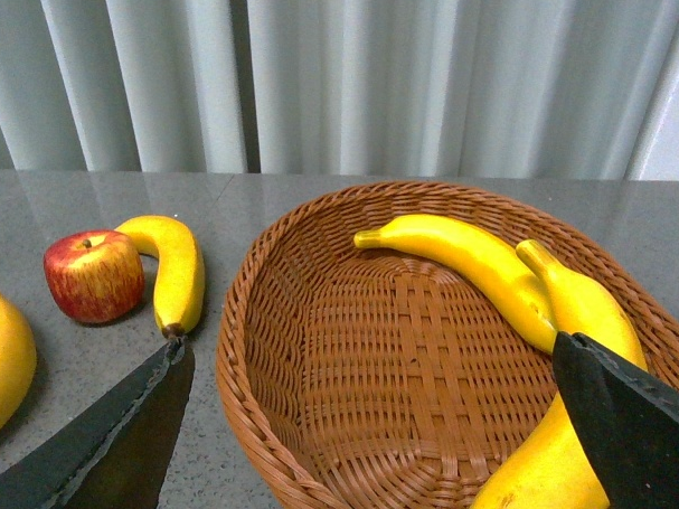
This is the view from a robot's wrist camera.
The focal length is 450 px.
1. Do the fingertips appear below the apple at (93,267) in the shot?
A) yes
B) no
A
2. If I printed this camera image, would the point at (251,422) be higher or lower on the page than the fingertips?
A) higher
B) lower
B
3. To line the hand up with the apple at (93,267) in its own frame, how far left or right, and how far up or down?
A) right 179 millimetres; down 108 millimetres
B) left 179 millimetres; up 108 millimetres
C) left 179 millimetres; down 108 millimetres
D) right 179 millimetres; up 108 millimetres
C
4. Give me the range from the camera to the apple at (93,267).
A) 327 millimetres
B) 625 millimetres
A
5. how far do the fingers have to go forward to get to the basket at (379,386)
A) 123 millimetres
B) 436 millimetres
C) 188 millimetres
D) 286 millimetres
A
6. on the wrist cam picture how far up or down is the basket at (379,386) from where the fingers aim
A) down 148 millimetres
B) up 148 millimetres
A
